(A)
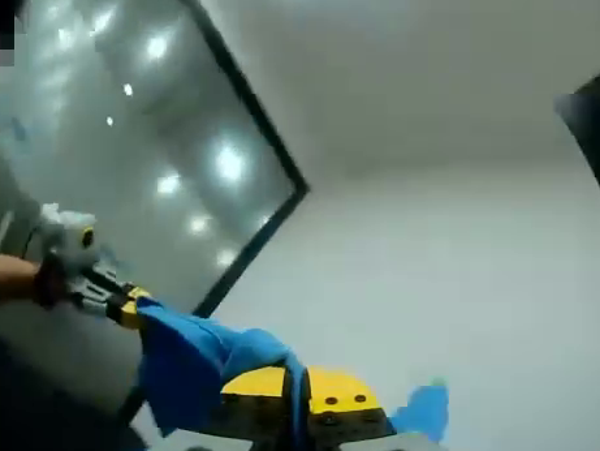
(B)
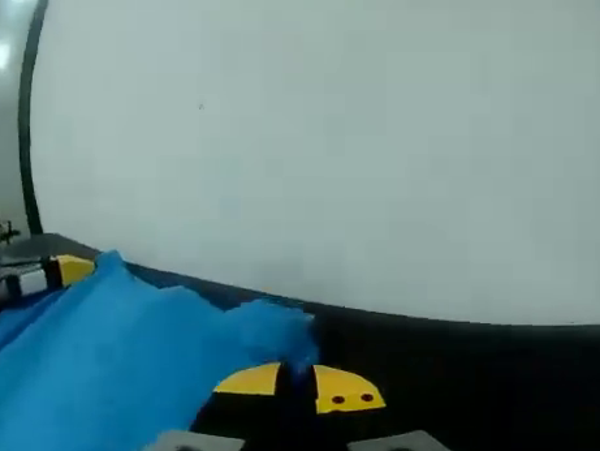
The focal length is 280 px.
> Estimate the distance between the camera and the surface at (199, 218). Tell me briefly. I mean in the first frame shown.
43.3 in.
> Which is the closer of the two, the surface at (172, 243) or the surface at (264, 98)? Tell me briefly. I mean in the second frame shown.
Looks like the surface at (264, 98).
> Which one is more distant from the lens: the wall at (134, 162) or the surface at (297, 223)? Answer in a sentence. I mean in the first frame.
The surface at (297, 223) is the farther one.
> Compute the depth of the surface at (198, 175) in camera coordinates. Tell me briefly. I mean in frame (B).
8.4 in, roughly.
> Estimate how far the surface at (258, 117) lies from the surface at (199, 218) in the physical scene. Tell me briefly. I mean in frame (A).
About 23.6 in apart.
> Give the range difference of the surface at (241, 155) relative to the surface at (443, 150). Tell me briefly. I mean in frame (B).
2.3 in more distance.
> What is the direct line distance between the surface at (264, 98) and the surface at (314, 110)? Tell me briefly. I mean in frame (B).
Close to 1.5 in.
